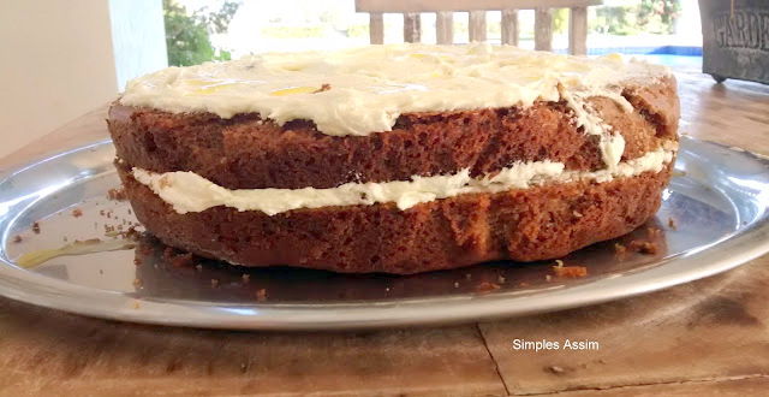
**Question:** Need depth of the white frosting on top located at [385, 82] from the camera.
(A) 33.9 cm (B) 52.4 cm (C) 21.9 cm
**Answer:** B

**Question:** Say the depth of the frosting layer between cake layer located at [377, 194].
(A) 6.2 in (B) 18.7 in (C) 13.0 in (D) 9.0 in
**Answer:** B

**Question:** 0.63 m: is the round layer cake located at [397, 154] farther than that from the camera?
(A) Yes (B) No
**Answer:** B

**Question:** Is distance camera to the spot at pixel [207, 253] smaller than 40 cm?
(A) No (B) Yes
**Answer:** A

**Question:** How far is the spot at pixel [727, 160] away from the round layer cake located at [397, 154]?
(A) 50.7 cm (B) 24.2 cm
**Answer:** B

